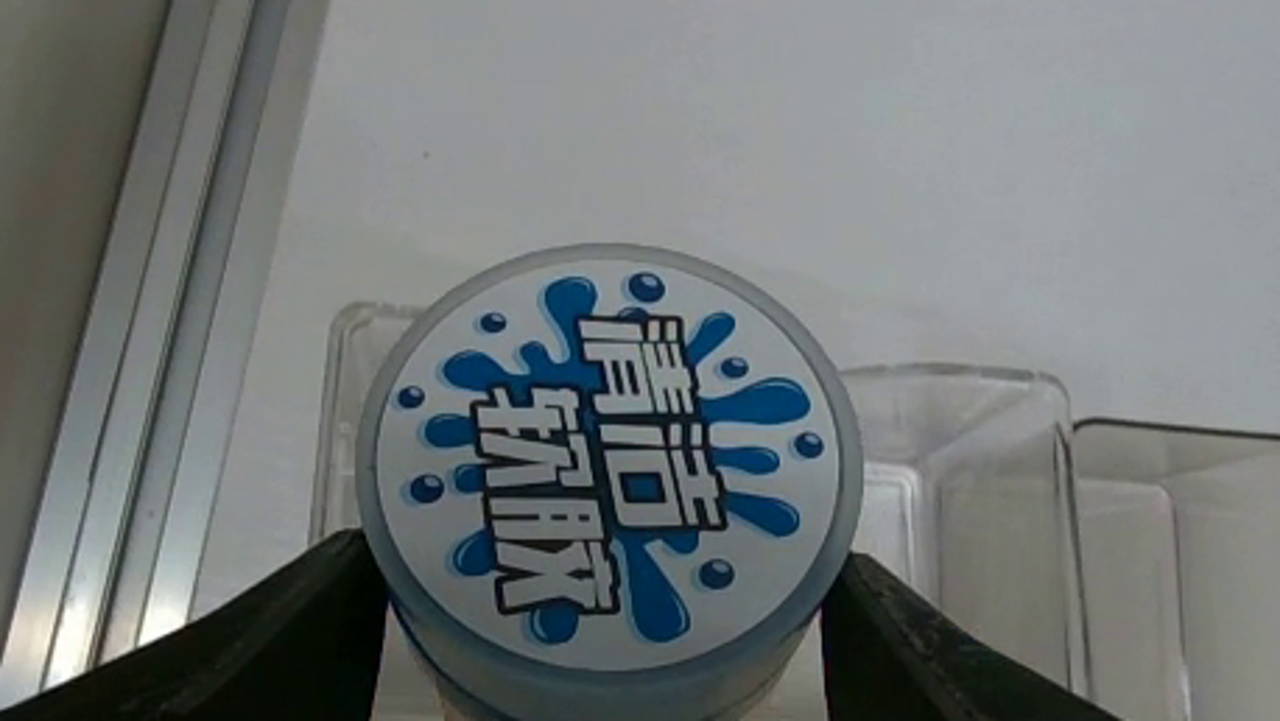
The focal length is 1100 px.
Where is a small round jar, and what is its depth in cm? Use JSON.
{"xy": [610, 456], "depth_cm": 13.2}
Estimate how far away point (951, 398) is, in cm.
25.6
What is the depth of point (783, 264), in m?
0.31
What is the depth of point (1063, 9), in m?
0.34
